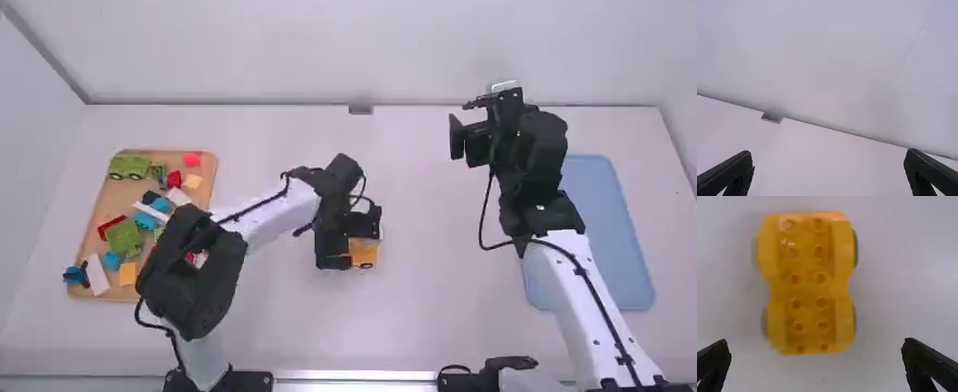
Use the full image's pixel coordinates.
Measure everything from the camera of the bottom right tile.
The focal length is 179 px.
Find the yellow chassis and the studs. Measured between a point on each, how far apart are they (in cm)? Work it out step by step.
Yellow chassis: pixel (807, 287), depth ≈ 11.4 cm
Studs: pixel (820, 303), depth ≈ 11.7 cm
Offset across the image ≈ 1.3 cm
Depth offset = 11.7 - 11.4 = 0.3 cm
Straight-line distance = √(offset across the image² + depth offset²) = √(1.3² + 0.3²) = 1.3 cm
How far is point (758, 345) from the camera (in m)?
0.149
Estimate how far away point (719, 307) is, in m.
0.140
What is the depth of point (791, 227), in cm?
10.4
